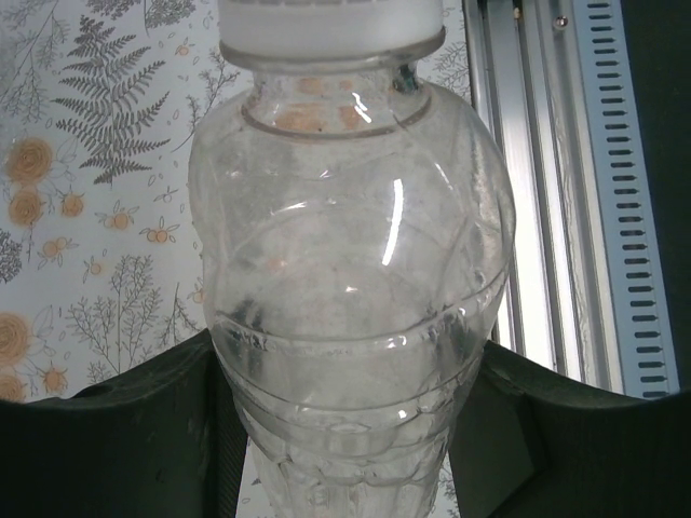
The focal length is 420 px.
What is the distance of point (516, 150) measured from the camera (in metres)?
0.340

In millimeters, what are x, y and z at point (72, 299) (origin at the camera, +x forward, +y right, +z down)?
(332, -213, 31)

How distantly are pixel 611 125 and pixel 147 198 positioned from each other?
1.254 ft

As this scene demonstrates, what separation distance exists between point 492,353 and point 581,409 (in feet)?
0.139

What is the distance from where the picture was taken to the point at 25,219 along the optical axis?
1.126ft

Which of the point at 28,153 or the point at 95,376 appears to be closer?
the point at 95,376

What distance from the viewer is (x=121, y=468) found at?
62mm

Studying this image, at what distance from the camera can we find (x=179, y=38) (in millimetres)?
364

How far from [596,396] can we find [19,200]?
0.420m

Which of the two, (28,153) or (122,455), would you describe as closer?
(122,455)

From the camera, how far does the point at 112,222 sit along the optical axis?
1.117 feet

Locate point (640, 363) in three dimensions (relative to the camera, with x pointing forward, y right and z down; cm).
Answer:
(31.2, 22.3, 7.7)

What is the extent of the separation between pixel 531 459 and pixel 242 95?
0.358 m

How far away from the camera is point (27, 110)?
1.175ft

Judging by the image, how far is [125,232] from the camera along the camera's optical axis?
339 mm

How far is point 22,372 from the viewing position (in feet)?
1.064

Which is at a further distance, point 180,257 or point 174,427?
point 180,257
